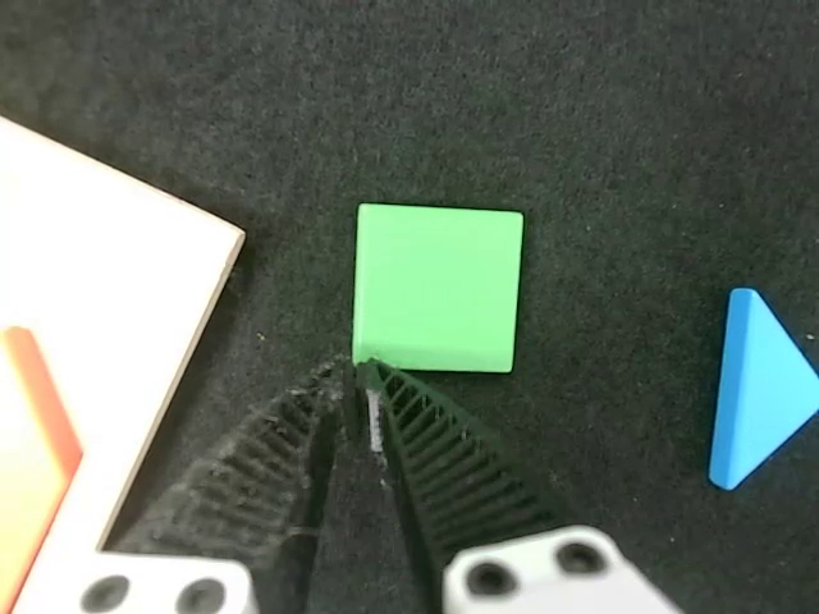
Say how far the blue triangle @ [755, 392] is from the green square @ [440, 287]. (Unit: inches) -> Approximately 3.1 in.
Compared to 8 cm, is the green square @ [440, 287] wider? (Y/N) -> N.
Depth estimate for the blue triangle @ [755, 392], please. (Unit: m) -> Approximately 0.136 m.
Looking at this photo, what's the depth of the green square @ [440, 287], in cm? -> Approximately 12.8 cm.
